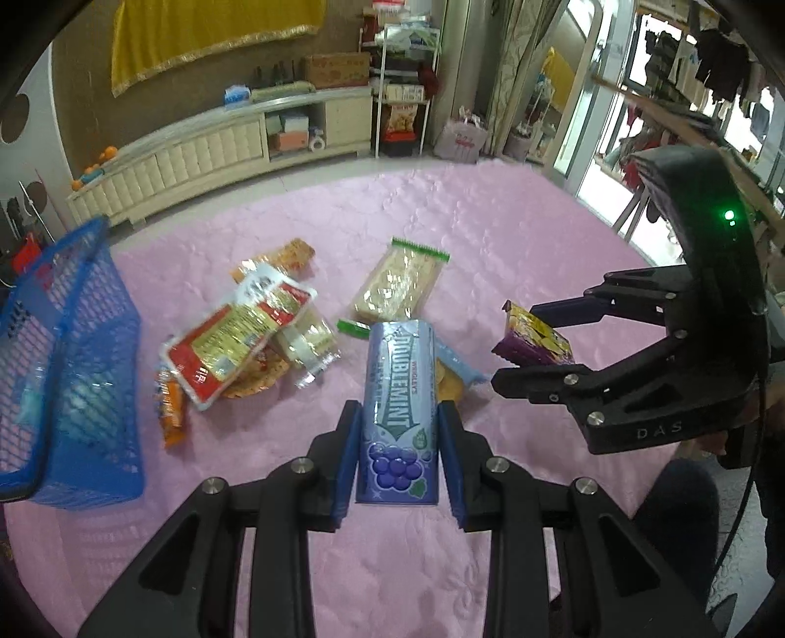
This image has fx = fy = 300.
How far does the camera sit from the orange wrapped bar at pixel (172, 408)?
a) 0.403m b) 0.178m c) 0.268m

b)

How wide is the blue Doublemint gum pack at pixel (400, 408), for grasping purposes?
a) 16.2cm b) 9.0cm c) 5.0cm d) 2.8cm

d)

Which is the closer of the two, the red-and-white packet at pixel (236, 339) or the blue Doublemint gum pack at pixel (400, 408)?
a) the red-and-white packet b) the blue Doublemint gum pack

b)

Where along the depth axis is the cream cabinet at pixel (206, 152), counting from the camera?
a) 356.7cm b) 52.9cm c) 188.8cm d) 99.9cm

d)

